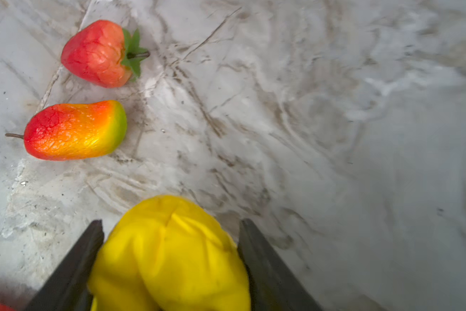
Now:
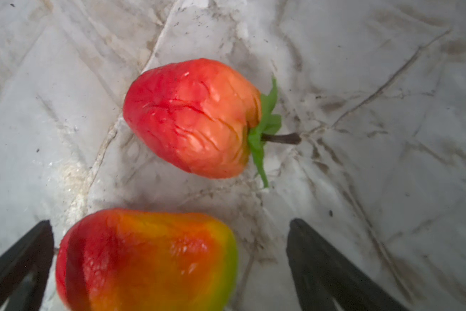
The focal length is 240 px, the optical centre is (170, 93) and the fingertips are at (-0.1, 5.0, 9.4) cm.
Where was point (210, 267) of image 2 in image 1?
[107, 114]
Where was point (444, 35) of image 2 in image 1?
[238, 10]
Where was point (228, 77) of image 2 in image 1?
[112, 26]
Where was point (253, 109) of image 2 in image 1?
[125, 40]
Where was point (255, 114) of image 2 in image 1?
[127, 43]
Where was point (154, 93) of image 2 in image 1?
[76, 42]
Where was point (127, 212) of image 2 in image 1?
[64, 104]
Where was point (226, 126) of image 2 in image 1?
[111, 48]
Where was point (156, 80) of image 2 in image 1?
[78, 35]
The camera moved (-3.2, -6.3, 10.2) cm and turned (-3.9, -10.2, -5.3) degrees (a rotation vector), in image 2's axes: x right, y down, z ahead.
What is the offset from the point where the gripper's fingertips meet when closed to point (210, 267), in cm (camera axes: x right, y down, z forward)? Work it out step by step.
In image 1: (107, 114)
Lens distortion: small
Without the rotation = (107, 114) rotated by (3.9, 10.2, 5.3) degrees = (150, 93)
Parallax in y = 93 - 267 = -174 px
Pixels from centre = 93 - 93 = 0 px
Depth = (focal length * move down - pixels from centre * move ahead) / parallax = (240 * (-6.3) - 0 * 10.2) / (-174) = (-1512 - 0) / (-174) = -1512 / (-174) = 8.7 cm
Right of the camera ~ 1.4 cm
Down from the camera ~ 5.9 cm
Offset = (right, down, depth) - fingertips = (1.4, 5.9, 8.7) - (-0.1, 5.0, 9.4) = (1.5, 0.9, -0.7) cm
Between the fingers? yes
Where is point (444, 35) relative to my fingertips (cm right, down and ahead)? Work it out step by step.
In image 1: (238, 10)
Lens distortion: small
Without the rotation = (238, 10) rotated by (3.9, 10.2, 5.3) degrees = (299, -6)
Parallax in x = 299 - 444 = -145 px
Pixels from centre = 299 - 170 = 129 px
Depth = (focal length * move right - pixels from centre * move ahead) / parallax = (240 * (-3.2) - 129 * 10.2) / (-145) = (-768 - 1315.8) / (-145) = -2083.8 / (-145) = 14.4 cm
Right of the camera ~ 16.4 cm
Down from the camera ~ -3.2 cm
Offset = (right, down, depth) - fingertips = (16.4, -3.2, 14.4) - (-0.1, 5.0, 9.4) = (16.5, -8.2, 5.0) cm
Between the fingers? no
